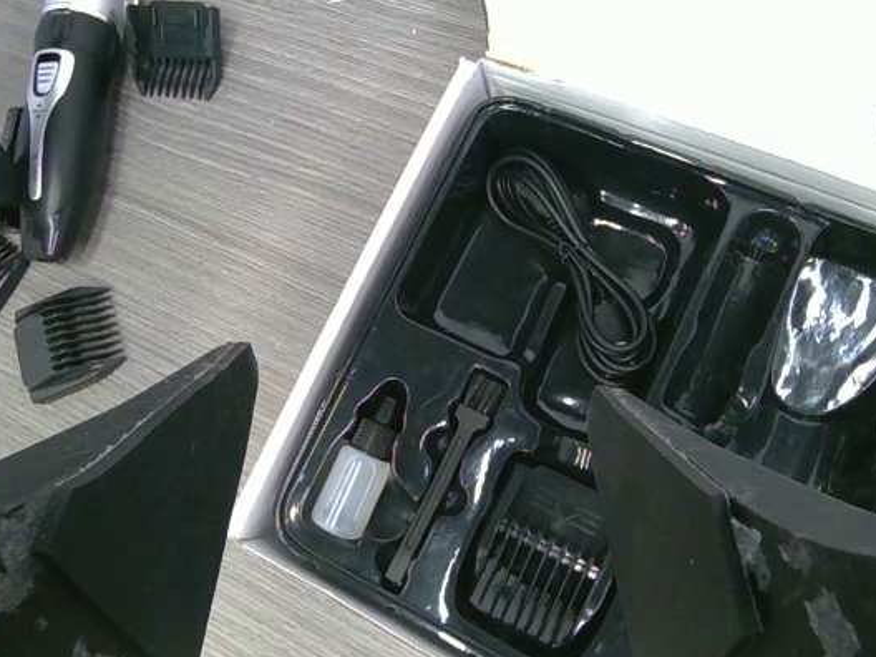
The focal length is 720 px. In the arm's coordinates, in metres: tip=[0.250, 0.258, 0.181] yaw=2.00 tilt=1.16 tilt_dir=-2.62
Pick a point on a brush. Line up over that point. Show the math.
Brush: at (448, 468)
Going straight down, the gripper lands at: (481, 451)
Offset right in the image ≈ -0.013 m
Offset up in the image ≈ -0.006 m
Image right, in the arm's axes = (cos(yaw), sin(yaw)) = (cos(2.00), sin(2.00)) = (-0.416, 0.909)
Image up, in the arm's axes = (-sin(yaw), cos(yaw)) = (-0.909, -0.416)
Move = offset right × image right + offset up × image up = -0.013 × (-0.416, 0.909) + (-0.006) × (-0.909, -0.416) = (0.011, -0.009) m
Goal = tip + move = (0.250, 0.258) + (0.011, -0.009) = (0.261, 0.249) m
Length of the move = √(0.011² + (-0.009)²) = 0.014 m
Lined up before moving (within 0.02 m)? 0.014 < 0.02, so yes
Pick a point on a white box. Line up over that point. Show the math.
White box: at (712, 19)
Going straight down, the gripper lands at: (481, 451)
Offset right in the image ≈ 0.094 m
Offset up in the image ≈ 0.162 m
Image right, in the arm's axes = (cos(yaw), sin(yaw)) = (cos(2.00), sin(2.00)) = (-0.416, 0.909)
Image up, in the arm's axes = (-sin(yaw), cos(yaw)) = (-0.909, -0.416)
Move = offset right × image right + offset up × image up = 0.094 × (-0.416, 0.909) + 0.162 × (-0.909, -0.416) = (-0.186, 0.018) m
Goal = tip + move = (0.250, 0.258) + (-0.186, 0.018) = (0.064, 0.276) m
Length of the move = √((-0.186)² + 0.018²) = 0.187 m
Lined up before moving (within 0.02 m)? 0.187 ≥ 0.02, so no
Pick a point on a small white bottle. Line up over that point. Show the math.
Small white bottle: at (345, 486)
Going straight down, the gripper lands at: (481, 451)
Offset right in the image ≈ -0.052 m
Offset up in the image ≈ -0.013 m
Image right, in the arm's axes = (cos(yaw), sin(yaw)) = (cos(2.00), sin(2.00)) = (-0.416, 0.909)
Image up, in the arm's axes = (-sin(yaw), cos(yaw)) = (-0.909, -0.416)
Move = offset right × image right + offset up × image up = -0.052 × (-0.416, 0.909) + (-0.013) × (-0.909, -0.416) = (0.033, -0.042) m
Goal = tip + move = (0.250, 0.258) + (0.033, -0.042) = (0.283, 0.216) m
Length of the move = √(0.033² + (-0.042)²) = 0.053 m
Lined up before moving (within 0.02 m)? 0.053 ≥ 0.02, so no
